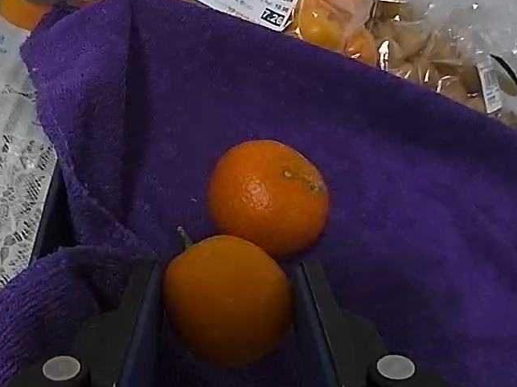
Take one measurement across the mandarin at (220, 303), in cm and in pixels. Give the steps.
True size ≈ 2.9 cm
Edge pixels: (173, 323), (285, 276)
Size in the image = √((285 - 173)² + (323 - 276)²) = 121 px
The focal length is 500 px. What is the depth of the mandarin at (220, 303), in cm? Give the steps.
Distance from the camera = focal length · true size / size in the image = 500 · 2.9 / 121 = 12.0 cm
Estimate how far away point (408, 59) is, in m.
0.290
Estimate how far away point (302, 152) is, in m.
0.218
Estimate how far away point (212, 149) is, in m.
0.198
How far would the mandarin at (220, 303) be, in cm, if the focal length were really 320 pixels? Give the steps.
Distance from the camera = focal length · true size / size in the image = 320 · 2.9 / 121 = 7.7 cm
